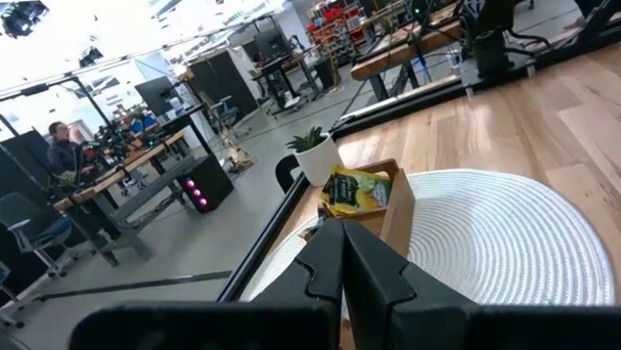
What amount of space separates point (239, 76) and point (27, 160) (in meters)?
2.721

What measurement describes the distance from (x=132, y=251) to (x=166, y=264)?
90.0 cm

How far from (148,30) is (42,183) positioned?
2.638m

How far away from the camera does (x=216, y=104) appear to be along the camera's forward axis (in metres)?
4.573

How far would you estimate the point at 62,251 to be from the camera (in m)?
3.689

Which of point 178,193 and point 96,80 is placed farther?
point 96,80

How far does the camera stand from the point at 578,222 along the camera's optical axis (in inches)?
11.17

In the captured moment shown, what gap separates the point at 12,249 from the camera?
3.389 meters

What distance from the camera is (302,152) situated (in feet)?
1.939

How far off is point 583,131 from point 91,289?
354.6 cm

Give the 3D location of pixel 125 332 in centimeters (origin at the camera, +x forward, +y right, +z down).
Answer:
(3.4, -1.9, 1.6)

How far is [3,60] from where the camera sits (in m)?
3.831

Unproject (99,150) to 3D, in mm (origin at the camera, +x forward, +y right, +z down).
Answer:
(2894, -1831, -209)

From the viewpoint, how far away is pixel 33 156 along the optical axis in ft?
10.484

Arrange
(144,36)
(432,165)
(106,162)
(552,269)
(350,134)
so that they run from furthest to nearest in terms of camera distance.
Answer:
(144,36) → (106,162) → (350,134) → (432,165) → (552,269)

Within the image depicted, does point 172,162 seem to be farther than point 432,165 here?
Yes

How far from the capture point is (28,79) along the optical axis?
12.909 feet

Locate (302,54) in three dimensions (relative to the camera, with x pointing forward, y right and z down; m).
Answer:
(4.921, -0.120, -1.779)

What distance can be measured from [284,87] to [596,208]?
17.039 ft

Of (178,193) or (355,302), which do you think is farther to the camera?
(178,193)

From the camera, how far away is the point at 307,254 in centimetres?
7.7

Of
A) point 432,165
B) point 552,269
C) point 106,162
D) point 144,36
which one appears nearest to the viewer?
point 552,269

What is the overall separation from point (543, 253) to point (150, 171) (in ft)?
13.232
